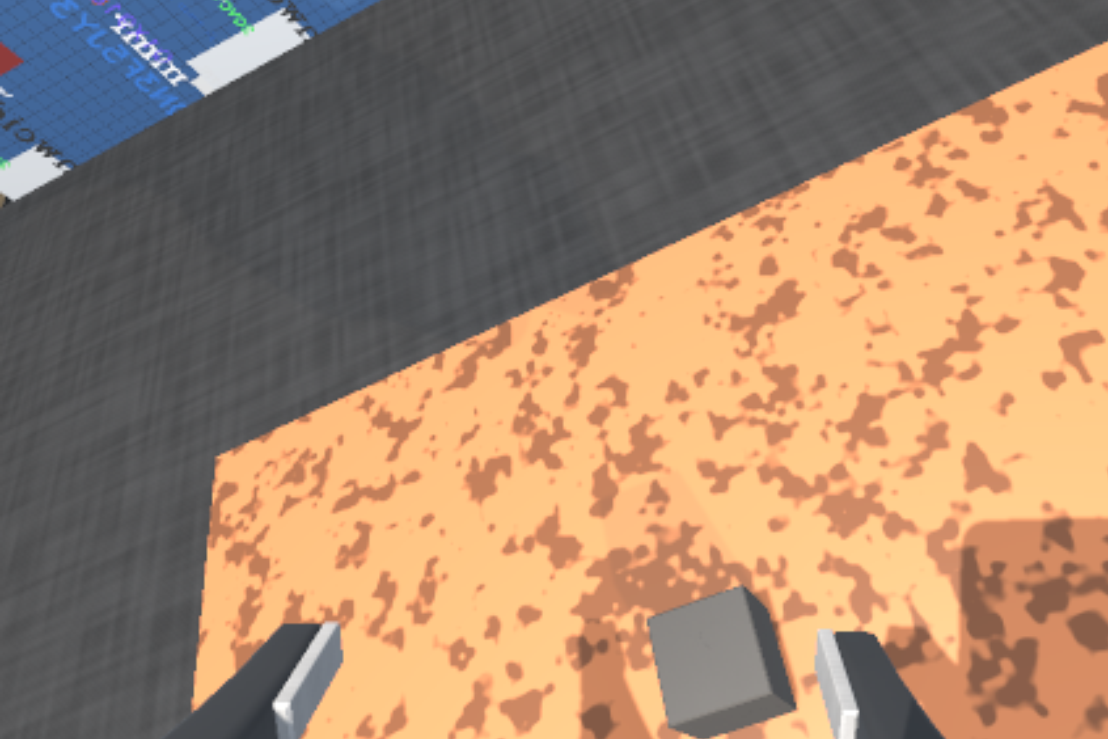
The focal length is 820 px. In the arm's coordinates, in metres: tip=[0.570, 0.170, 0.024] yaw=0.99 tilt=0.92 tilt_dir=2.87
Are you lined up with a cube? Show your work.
Cube: pixel (719, 664)
Going straight down, the gripper lands at: (748, 728)
Gap right in the image ≈ 0.001 m
Gap up in the image ≈ 0.010 m
Image right, in the arm's axes = (cos(yaw), sin(yaw)) = (cos(0.99), sin(0.99)) = (0.549, 0.836)
Image up, in the arm's axes = (-sin(yaw), cos(yaw)) = (-0.836, 0.549)
Move = gap right × image right + gap up × image up = 0.001 × (0.549, 0.836) + 0.010 × (-0.836, 0.549) = (-0.008, 0.006) m
New position = tip + move = (0.570, 0.170) + (-0.008, 0.006) = (0.562, 0.176) m
Length of the move = √((-0.008)² + 0.006²) = 0.010 m
Lined up (within 0.02 m)? 0.010 < 0.02, so yes
